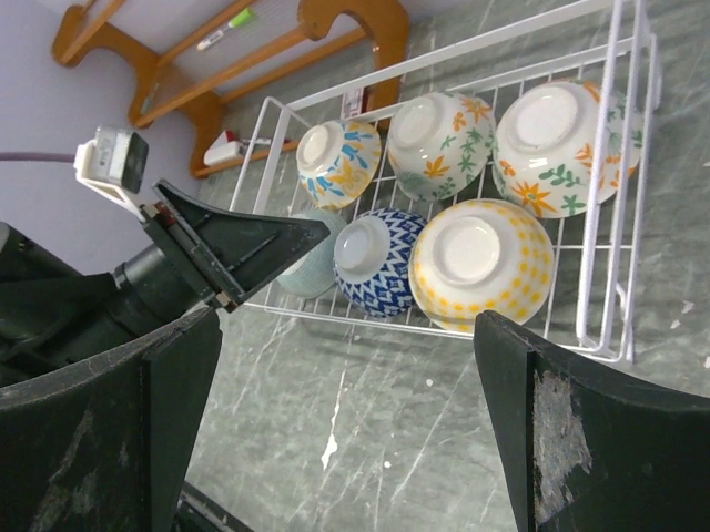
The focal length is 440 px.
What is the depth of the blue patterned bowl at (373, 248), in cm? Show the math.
Physical span ≈ 10.3 cm
Edge pixels: (367, 313), (384, 209)
Apparent span = √((384 − 367)² + (313 − 209)²) = 105 px
Depth = focal length × physical span / apparent span = 440 × 10.3 / 105 = 43.2 cm
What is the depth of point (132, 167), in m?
0.31
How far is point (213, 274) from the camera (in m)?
0.29
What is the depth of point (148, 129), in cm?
84.6
